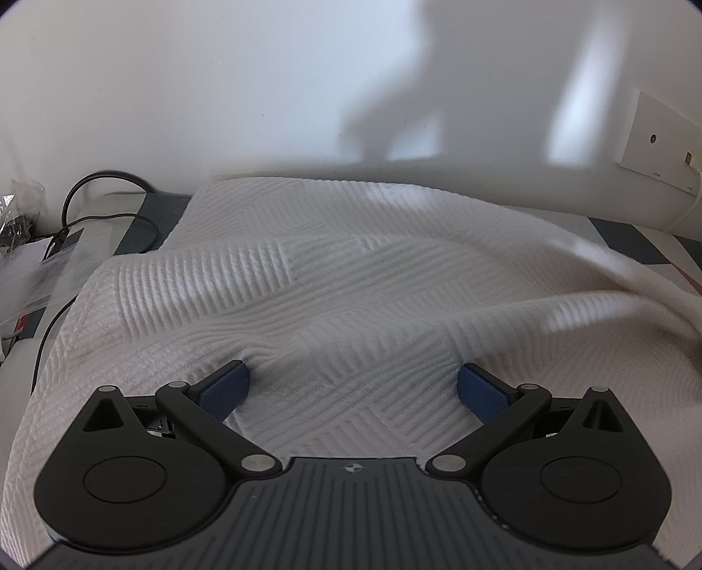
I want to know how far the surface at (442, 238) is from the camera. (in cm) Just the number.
21.5

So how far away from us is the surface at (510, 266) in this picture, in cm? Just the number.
20.3

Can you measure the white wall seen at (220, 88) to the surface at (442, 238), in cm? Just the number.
21.6

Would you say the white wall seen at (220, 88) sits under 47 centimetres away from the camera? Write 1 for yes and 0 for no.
1

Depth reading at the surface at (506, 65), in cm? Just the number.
20.2

